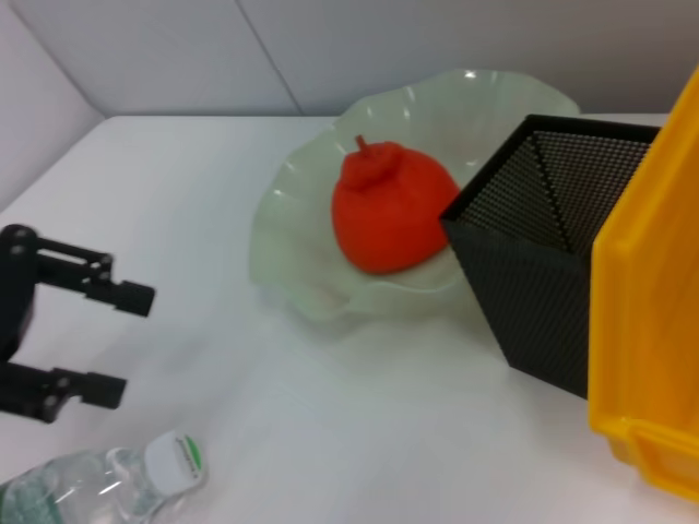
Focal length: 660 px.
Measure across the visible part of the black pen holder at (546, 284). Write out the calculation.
Actual size ≈ 11.8 cm
Edge pixels: (502, 352), (566, 118)
Size in the image = √((566 − 502)² + (352 − 118)²) = 243 px
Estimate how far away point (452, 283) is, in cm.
33.0
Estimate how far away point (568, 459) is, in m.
0.300
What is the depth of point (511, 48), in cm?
48.9
